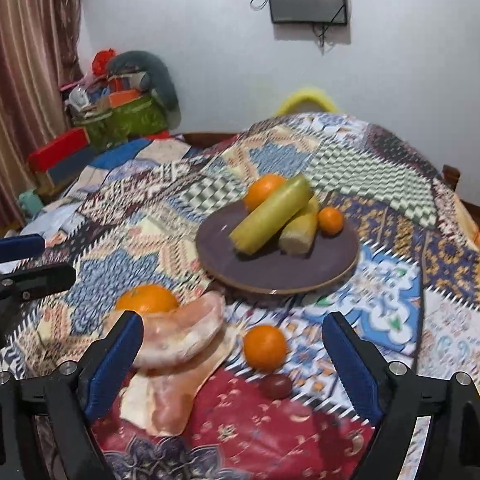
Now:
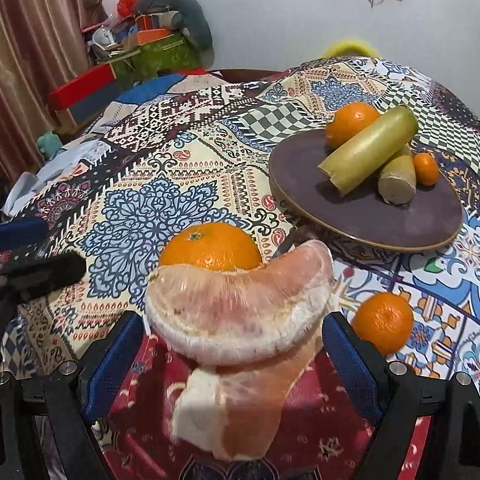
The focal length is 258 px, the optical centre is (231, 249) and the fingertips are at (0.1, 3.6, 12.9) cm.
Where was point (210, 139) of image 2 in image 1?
[157, 216]
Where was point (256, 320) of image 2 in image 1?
[163, 341]
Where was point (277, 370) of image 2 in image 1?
[186, 375]
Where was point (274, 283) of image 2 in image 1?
[177, 320]
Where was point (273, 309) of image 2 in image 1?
[174, 335]
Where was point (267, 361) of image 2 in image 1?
[175, 368]
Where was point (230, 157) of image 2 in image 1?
[171, 231]
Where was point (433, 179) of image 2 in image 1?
[338, 228]
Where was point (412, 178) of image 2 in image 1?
[306, 234]
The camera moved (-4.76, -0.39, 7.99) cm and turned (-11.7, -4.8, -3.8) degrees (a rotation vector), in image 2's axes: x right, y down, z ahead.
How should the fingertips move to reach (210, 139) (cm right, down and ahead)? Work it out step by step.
Same point in image 1: (157, 216)
Lens distortion: too large to triangulate
Depth by eye ≈ 25.7 cm
Right of the camera ≈ -2.2 cm
Down from the camera ≈ -11.8 cm
Offset = (right, down, depth) - fingertips = (-2.2, -11.8, 25.7) - (0.1, 3.6, 12.9) = (-2.3, -15.4, 12.8) cm
Would the fingertips close on that exact spot? no
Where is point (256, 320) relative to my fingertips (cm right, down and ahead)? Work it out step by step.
Same point in image 1: (163, 341)
Lens distortion: too large to triangulate
Depth by eye ≈ 10.9 cm
Right of the camera = (x - centre x) · depth / focal length = (256 - 231) · 10.9 / 258 = 1.1 cm
Down from the camera = (y - centre y) · depth / focal length = (320 - 249) · 10.9 / 258 = 3.0 cm
Offset = (right, down, depth) - fingertips = (1.1, 3.0, 10.9) - (0.1, 3.6, 12.9) = (1.0, -0.6, -2.0) cm
Would the fingertips close on that exact spot? maybe
